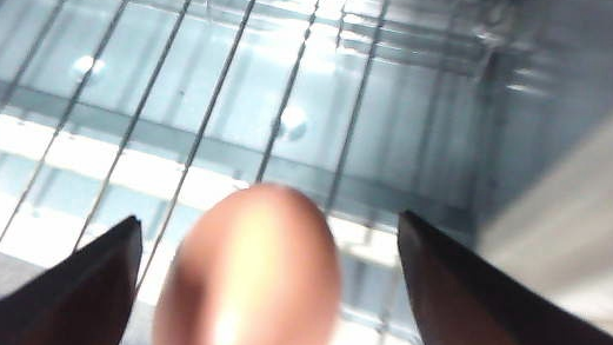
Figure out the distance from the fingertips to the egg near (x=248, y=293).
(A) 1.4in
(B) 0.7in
B
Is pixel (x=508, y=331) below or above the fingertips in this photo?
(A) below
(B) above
A
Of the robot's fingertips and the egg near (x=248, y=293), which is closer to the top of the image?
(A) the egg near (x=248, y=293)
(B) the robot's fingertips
B
